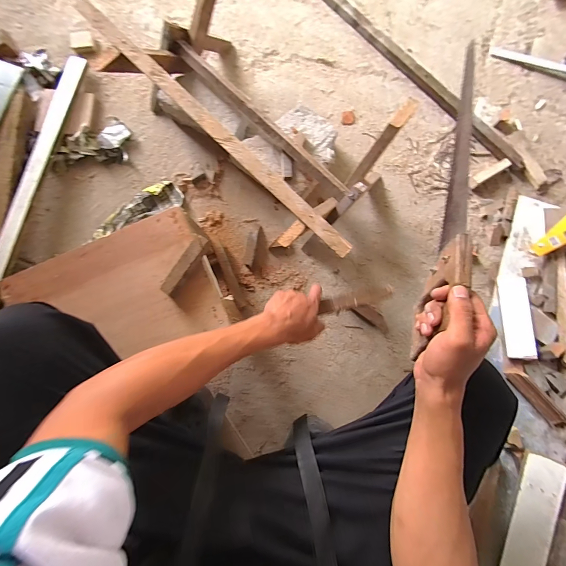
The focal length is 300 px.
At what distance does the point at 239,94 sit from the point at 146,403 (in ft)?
2.088

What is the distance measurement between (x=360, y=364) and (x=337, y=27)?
0.867 m

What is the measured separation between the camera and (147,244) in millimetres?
499

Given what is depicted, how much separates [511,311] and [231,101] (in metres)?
0.790

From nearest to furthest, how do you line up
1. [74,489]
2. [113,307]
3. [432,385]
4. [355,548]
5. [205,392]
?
1. [74,489]
2. [432,385]
3. [355,548]
4. [113,307]
5. [205,392]

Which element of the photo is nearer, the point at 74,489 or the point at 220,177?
the point at 74,489

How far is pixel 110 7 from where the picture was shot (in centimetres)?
78.1

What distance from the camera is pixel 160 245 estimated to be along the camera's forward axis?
0.501 meters

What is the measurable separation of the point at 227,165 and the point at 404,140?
0.445 meters

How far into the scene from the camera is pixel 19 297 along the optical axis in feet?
1.549

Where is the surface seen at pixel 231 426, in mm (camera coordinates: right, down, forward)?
(-117, 323, 663)

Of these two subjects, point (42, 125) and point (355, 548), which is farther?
point (42, 125)

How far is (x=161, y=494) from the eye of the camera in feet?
1.116

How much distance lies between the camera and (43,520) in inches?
6.21

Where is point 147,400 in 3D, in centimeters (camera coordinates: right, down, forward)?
(-13.8, 12.0, 29.8)

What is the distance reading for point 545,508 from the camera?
59.7cm

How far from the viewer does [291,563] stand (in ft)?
1.081

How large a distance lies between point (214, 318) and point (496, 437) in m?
0.436

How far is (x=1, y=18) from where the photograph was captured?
0.785 metres

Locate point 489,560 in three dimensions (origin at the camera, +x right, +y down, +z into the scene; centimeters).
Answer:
(43.1, 58.0, 61.8)

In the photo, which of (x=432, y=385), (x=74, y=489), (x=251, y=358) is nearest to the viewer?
(x=74, y=489)

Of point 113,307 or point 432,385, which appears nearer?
point 432,385

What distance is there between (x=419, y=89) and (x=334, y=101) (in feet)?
0.710
